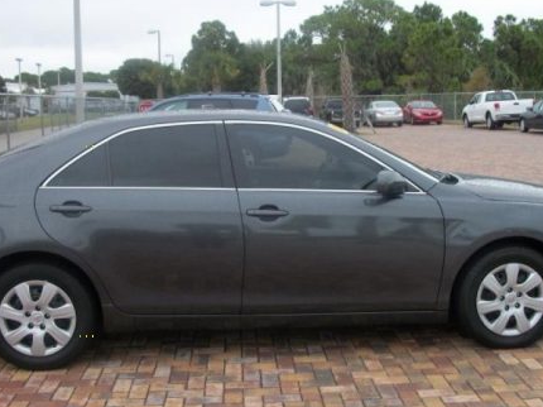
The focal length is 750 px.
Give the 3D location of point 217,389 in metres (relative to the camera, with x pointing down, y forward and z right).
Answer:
(1.05, 4.20, -0.30)

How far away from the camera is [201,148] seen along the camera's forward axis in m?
4.62

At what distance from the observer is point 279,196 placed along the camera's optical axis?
453cm

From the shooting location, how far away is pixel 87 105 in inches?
958

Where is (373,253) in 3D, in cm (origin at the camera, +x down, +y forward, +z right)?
(30, 452, 61)

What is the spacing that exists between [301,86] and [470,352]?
75967 mm

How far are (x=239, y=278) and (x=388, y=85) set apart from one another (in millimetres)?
70449

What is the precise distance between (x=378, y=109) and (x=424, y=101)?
3896 millimetres

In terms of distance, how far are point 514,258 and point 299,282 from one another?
4.42ft

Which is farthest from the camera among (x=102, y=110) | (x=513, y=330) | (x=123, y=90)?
(x=123, y=90)

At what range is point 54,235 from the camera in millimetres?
4315

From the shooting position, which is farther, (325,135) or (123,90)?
(123,90)

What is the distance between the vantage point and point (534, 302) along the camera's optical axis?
4743 millimetres

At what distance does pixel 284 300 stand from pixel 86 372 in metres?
1.27

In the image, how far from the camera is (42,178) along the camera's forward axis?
14.6 ft

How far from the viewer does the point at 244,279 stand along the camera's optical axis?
445 cm

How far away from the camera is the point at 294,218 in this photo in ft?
14.7

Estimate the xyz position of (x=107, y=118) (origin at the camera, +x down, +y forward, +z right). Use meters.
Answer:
(-0.57, 4.93, -1.09)

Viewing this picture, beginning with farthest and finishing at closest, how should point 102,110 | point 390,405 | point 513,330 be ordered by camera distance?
point 102,110, point 513,330, point 390,405

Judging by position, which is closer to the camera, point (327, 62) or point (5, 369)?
point (5, 369)

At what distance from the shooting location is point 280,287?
4.49 m

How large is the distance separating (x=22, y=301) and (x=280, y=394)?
161cm
